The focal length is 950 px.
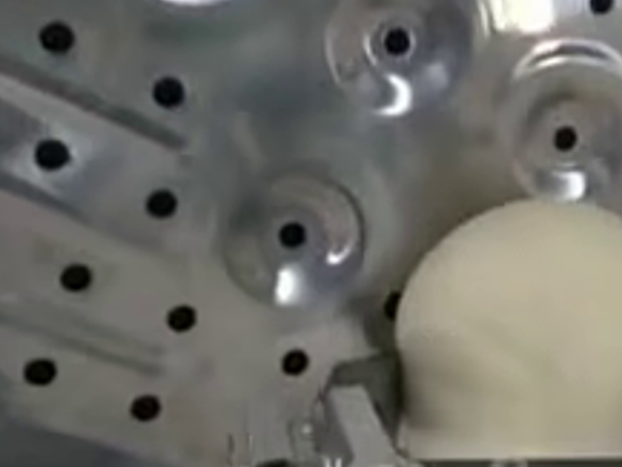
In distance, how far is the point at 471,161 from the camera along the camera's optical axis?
23.1cm

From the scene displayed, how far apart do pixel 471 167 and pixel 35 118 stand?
9.8 cm

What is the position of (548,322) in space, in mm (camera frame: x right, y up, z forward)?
(57, -22, 223)

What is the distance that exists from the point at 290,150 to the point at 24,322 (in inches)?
2.67

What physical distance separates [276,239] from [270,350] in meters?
0.029

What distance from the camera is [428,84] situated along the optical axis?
0.225 metres

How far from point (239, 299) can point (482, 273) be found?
0.189 feet

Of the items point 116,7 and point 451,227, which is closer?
point 116,7

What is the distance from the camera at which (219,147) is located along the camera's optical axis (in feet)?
0.725

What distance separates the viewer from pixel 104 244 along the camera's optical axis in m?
0.223

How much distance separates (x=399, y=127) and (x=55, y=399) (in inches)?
3.86

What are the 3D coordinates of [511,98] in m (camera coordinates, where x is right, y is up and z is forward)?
(0.050, 0.033, 0.228)

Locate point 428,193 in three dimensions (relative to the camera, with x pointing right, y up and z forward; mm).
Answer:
(29, 10, 232)

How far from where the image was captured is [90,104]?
0.214 m

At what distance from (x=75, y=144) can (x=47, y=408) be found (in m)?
0.060

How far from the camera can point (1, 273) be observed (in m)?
0.220

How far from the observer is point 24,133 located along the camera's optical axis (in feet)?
0.699

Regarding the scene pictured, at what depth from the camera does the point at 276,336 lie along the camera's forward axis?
23.7 cm

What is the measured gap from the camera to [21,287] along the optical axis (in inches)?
8.73
